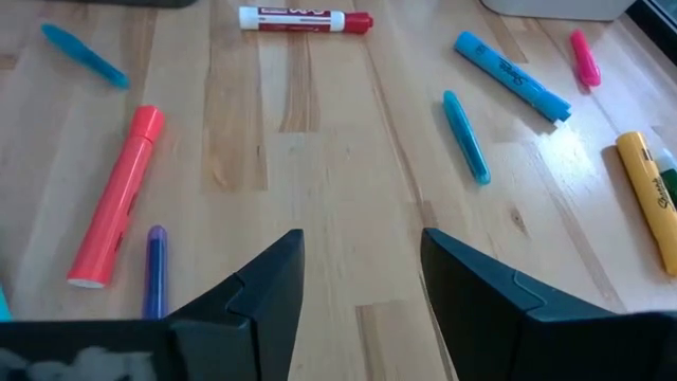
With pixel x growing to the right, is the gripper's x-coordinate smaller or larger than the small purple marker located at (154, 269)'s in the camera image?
larger
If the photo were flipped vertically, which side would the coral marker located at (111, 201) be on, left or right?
left
